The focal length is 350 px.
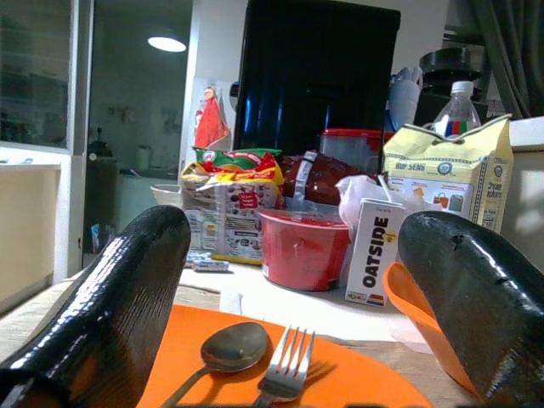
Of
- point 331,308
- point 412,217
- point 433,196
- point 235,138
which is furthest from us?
point 235,138

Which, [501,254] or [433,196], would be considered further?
[433,196]

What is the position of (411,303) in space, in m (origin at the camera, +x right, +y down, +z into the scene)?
(0.123, 0.091, 0.302)

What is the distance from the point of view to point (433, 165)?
439 millimetres

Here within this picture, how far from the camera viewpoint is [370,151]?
1.833 feet

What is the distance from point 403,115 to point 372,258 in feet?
1.306

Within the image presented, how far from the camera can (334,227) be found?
38.7 centimetres

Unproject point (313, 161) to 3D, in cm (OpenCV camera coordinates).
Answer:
(6.1, -6.0, 52.5)

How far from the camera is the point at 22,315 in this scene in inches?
10.47

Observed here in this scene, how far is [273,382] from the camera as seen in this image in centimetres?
20.7

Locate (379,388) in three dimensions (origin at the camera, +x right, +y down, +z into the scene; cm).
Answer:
(6.5, 11.5, 20.8)

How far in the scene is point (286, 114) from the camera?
2.079ft

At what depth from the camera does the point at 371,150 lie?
558 mm

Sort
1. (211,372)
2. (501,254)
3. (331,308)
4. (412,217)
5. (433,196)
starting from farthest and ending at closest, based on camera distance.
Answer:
(433,196) → (331,308) → (211,372) → (412,217) → (501,254)

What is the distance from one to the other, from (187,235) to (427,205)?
37.1cm

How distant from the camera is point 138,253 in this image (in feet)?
0.224

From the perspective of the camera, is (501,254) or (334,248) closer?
(501,254)

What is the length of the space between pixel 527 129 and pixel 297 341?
1.352ft

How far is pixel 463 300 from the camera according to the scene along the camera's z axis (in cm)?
7.6

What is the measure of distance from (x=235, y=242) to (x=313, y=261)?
134mm

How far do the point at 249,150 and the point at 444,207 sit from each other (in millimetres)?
325

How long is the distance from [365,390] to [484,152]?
323mm

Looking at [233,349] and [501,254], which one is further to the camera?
[233,349]
